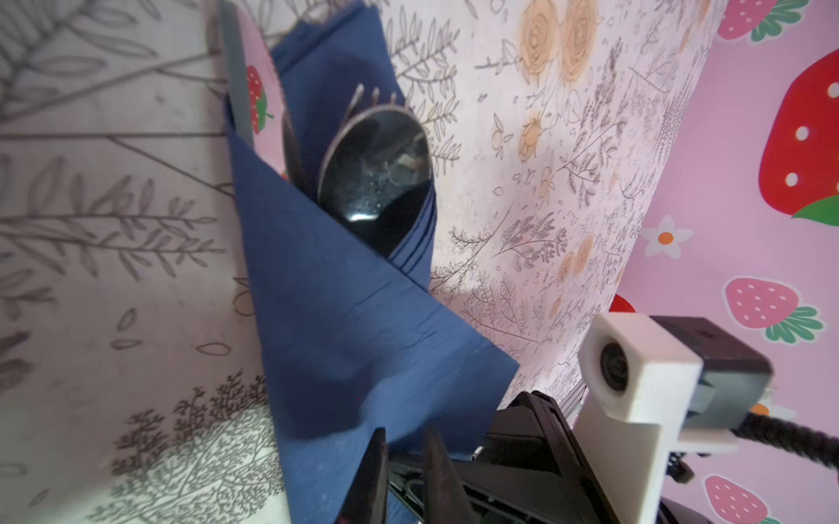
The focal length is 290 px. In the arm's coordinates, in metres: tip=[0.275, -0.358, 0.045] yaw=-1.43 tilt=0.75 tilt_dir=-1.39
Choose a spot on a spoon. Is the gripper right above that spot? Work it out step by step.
Spoon: pixel (377, 173)
Going straight down, the gripper lands at: (358, 396)
Error right in the image ≈ 0.010 m
Error up in the image ≈ 0.075 m
Image right, in the arm's axes = (cos(yaw), sin(yaw)) = (cos(-1.43), sin(-1.43)) = (0.140, -0.990)
Image up, in the arm's axes = (-sin(yaw), cos(yaw)) = (0.990, 0.140)
Move = error right * image right + error up * image up = 0.010 * (0.140, -0.990) + 0.075 * (0.990, 0.140) = (0.076, 0.001) m
New position = tip + move = (0.275, -0.358) + (0.076, 0.001) = (0.351, -0.357) m
Length of the move = sqrt(0.076^2 + 0.001^2) = 0.076 m
Lined up (within 0.02 m)? 0.076 >= 0.02, so no
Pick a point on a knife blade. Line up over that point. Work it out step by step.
Knife blade: pixel (254, 104)
Going straight down, the gripper lands at: (358, 396)
Error right in the image ≈ -0.017 m
Error up in the image ≈ 0.090 m
Image right, in the arm's axes = (cos(yaw), sin(yaw)) = (cos(-1.43), sin(-1.43)) = (0.140, -0.990)
Image up, in the arm's axes = (-sin(yaw), cos(yaw)) = (0.990, 0.140)
Move = error right * image right + error up * image up = -0.017 * (0.140, -0.990) + 0.090 * (0.990, 0.140) = (0.087, 0.029) m
New position = tip + move = (0.275, -0.358) + (0.087, 0.029) = (0.362, -0.329) m
Length of the move = sqrt(0.087^2 + 0.029^2) = 0.092 m
Lined up before the move (within 0.02 m)? 0.092 >= 0.02, so no
